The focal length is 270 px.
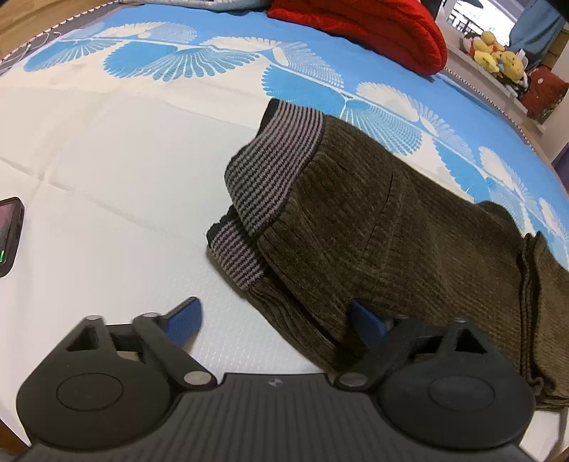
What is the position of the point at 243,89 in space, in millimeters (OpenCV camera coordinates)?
(-43, -191, 300)

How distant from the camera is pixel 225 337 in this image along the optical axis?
15.1cm

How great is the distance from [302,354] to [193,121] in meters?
0.238

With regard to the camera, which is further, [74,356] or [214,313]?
[214,313]

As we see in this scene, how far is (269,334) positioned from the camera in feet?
0.521

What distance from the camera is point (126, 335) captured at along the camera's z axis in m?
0.079

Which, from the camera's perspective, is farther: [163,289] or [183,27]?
[183,27]

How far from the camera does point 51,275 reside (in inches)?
5.36

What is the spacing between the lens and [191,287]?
16.3 cm

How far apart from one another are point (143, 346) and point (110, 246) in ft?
0.383

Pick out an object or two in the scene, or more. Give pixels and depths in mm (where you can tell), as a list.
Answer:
- bed sheet (106,160): 196 mm
- phone (9,234)
- grey striped waistband (274,170)
- red knit (373,32): 554 mm

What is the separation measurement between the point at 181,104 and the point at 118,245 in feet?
0.596

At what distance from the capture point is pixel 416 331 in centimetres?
7.9

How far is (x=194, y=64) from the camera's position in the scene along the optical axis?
314 millimetres

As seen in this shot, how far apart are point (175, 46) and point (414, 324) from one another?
508 mm

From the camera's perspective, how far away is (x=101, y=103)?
0.769 feet

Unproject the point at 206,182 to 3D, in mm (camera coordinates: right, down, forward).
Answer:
(-59, -45, 209)

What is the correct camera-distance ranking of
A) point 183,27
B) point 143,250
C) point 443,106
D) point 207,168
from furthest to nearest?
point 443,106 → point 183,27 → point 207,168 → point 143,250
